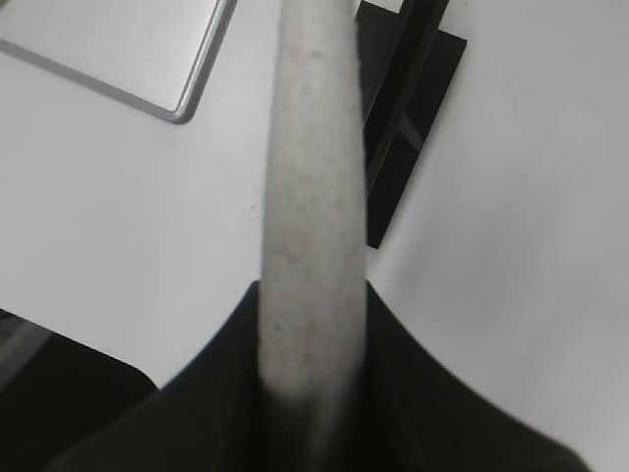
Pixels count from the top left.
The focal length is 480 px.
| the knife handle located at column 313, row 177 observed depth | 3 inches |
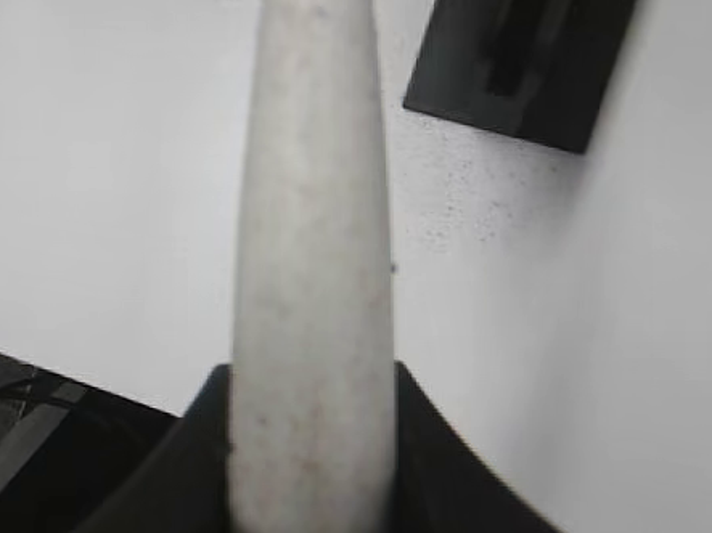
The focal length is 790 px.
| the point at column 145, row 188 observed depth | 14 inches |
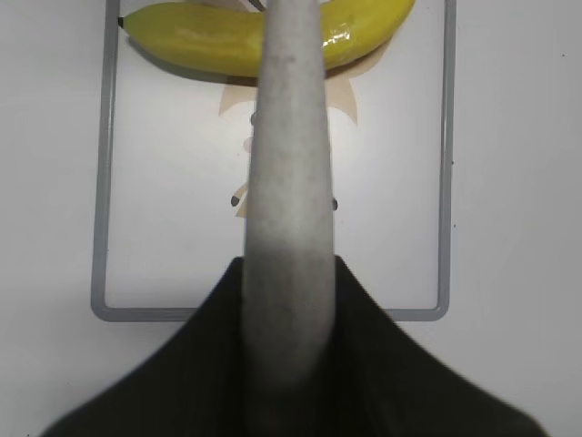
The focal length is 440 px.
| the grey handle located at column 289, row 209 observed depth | 3 inches |
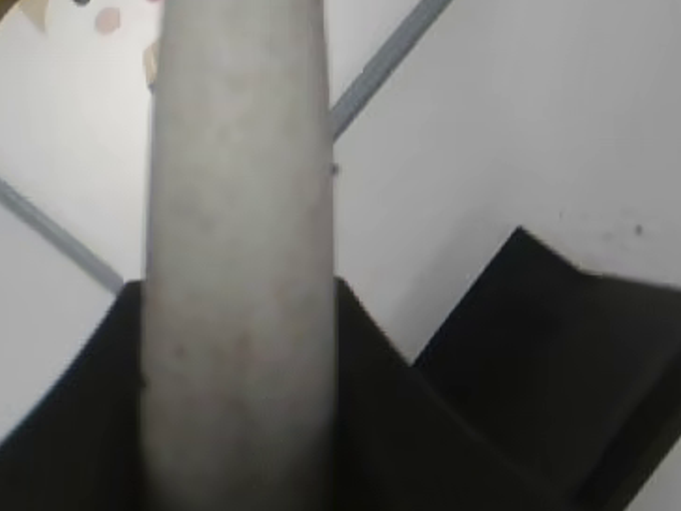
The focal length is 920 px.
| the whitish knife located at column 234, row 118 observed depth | 3 inches |
